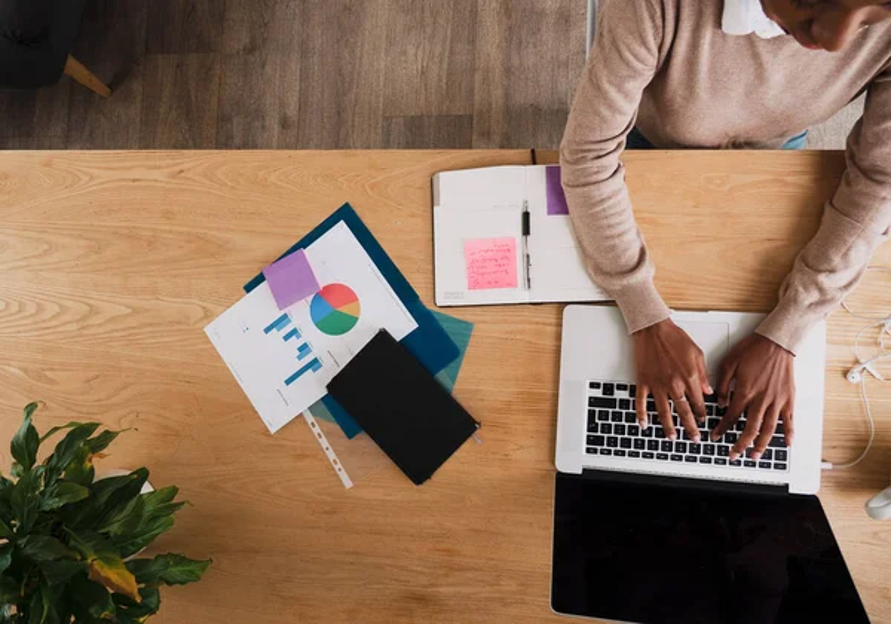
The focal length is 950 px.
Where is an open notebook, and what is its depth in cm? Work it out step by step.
Pixel: (505, 238)
Edge pixels: (434, 196), (608, 297)
Size in the image = √((608 - 434)² + (297 - 196)²) = 201 px
Physical size ≈ 28.1 cm
Distance = focal length × physical size / size in the image = 950 × 28.1 / 201 = 132.8 cm
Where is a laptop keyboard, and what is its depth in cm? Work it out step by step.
Pixel: (654, 439)
Edge pixels: (588, 416), (787, 459)
Size in the image = √((787 - 588)² + (459 - 416)²) = 204 px
Physical size ≈ 27.2 cm
Distance = focal length × physical size / size in the image = 950 × 27.2 / 204 = 126.7 cm
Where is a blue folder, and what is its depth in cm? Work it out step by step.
Pixel: (426, 323)
Edge pixels: (331, 216), (432, 373)
Size in the image = √((432 - 331)² + (373 - 216)²) = 187 px
Physical size ≈ 26.3 cm
Distance = focal length × physical size / size in the image = 950 × 26.3 / 187 = 133.6 cm
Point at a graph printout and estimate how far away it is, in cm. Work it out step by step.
Pixel: (308, 329)
Edge pixels: (241, 385), (379, 271)
Size in the image = √((379 - 241)² + (385 - 271)²) = 179 px
Physical size ≈ 25.7 cm
Distance = focal length × physical size / size in the image = 950 × 25.7 / 179 = 136.4 cm
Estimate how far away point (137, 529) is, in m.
1.198
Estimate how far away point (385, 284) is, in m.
1.357
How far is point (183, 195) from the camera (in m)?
1.414
